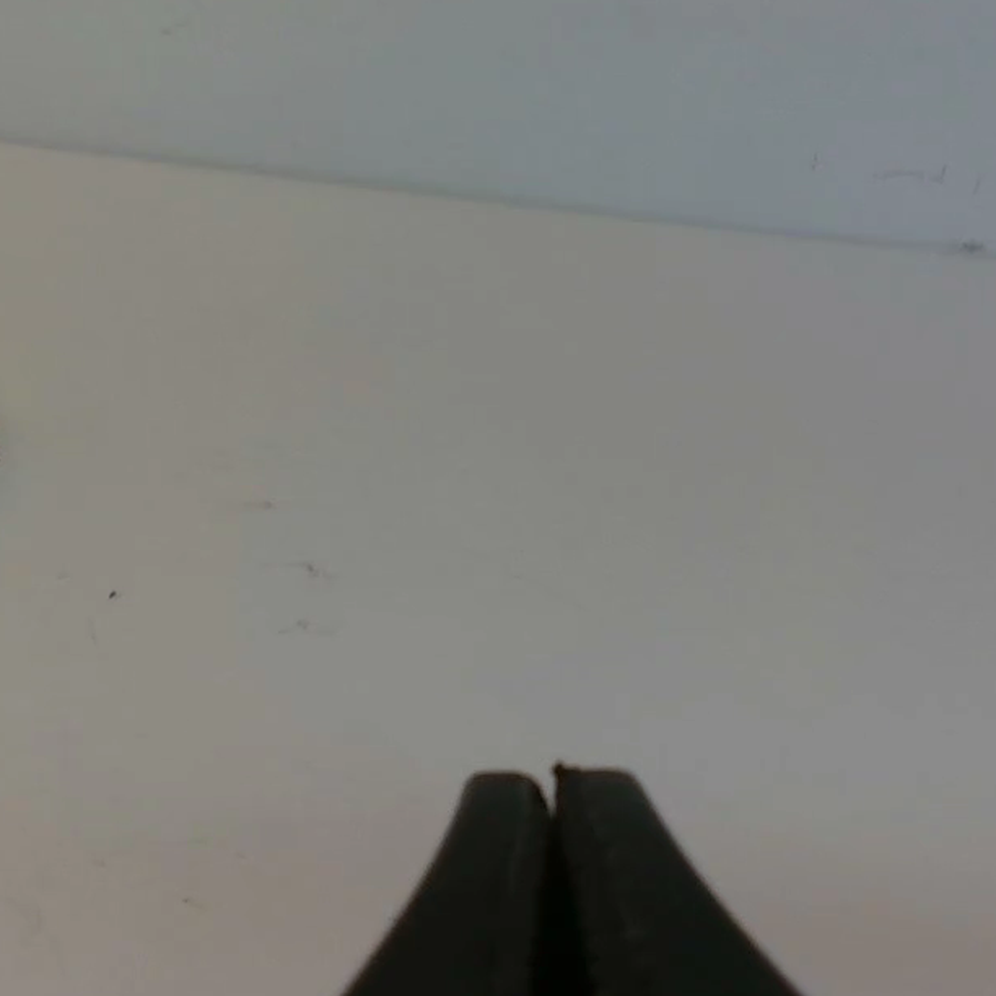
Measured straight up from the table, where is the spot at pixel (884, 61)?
around 2.8 inches
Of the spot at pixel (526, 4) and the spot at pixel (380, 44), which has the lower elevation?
the spot at pixel (380, 44)
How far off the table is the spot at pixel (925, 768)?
around 0.0 inches
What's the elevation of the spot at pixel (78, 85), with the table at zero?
around 0.9 inches
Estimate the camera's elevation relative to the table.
around 9.4 inches
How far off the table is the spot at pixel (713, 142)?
around 1.3 inches
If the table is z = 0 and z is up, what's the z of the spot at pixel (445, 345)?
around 0.0 inches
